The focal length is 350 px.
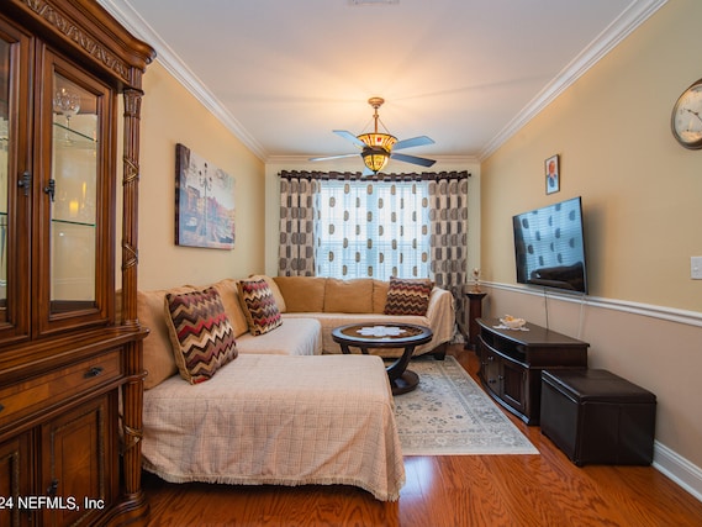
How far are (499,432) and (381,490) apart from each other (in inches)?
44.7

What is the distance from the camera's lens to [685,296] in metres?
1.77

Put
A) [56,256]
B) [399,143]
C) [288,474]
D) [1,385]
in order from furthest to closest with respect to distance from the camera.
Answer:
[399,143] → [288,474] → [56,256] → [1,385]

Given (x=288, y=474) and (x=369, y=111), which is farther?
(x=369, y=111)

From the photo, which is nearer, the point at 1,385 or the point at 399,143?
the point at 1,385

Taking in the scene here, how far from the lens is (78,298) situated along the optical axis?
4.66 ft

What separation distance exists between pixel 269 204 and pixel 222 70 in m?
2.42

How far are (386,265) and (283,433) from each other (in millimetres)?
3587

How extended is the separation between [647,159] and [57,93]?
289 centimetres

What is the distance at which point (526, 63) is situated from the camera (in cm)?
260

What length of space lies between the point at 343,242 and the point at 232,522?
12.6ft

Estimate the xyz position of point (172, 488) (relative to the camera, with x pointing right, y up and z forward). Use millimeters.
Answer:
(-897, -1129, 1813)

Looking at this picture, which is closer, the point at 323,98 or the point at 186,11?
the point at 186,11

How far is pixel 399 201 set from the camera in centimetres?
505

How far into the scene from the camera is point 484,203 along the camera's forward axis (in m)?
4.85

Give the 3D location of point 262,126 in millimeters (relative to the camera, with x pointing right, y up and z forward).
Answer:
(-983, 1523, 3977)

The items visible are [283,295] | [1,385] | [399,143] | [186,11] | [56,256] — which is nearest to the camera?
[1,385]

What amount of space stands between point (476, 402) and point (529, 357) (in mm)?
648

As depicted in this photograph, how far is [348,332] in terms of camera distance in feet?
10.8

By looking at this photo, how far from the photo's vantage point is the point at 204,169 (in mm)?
3213

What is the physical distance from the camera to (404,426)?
2426 millimetres

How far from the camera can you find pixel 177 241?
110 inches

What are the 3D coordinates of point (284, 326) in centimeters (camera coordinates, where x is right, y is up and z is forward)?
(-66, -63, 357)
